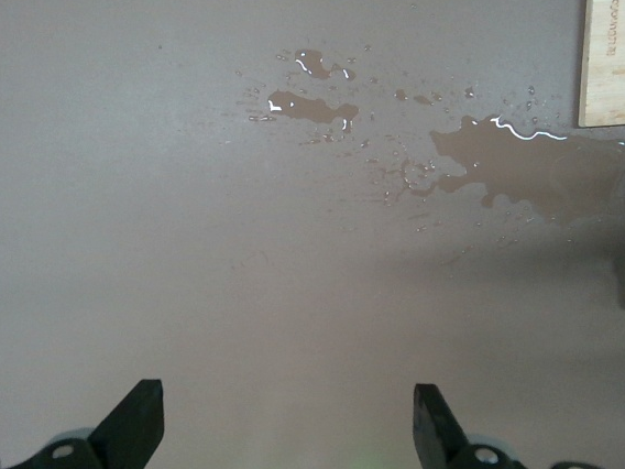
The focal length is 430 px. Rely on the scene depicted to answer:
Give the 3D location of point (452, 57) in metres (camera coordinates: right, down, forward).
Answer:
(0.182, -0.229, 0.554)

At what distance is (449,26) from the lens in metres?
0.55

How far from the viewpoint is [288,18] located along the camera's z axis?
0.55m

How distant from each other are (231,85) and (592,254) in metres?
0.56

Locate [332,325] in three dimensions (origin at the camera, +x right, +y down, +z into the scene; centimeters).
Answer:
(3.0, 13.5, 63.3)

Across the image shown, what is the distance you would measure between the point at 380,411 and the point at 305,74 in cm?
50.8

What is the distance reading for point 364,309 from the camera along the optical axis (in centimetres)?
62.6

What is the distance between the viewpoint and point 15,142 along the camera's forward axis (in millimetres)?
595

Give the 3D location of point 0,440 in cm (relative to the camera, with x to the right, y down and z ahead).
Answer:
(-51.2, 33.9, 69.0)

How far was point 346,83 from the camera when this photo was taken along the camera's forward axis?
22.26 inches

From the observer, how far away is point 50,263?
0.63 meters

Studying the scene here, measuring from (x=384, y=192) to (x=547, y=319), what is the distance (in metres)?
0.31

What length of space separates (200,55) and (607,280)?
2.125ft

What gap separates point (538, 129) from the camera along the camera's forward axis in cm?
56.7

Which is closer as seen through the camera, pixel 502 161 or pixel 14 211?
pixel 502 161

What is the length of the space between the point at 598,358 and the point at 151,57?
76.9cm

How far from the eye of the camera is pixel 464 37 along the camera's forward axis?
0.55 metres

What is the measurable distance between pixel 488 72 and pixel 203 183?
409mm

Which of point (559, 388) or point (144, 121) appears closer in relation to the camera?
point (144, 121)

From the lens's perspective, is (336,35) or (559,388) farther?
(559,388)

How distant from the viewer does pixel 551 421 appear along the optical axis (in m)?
0.65
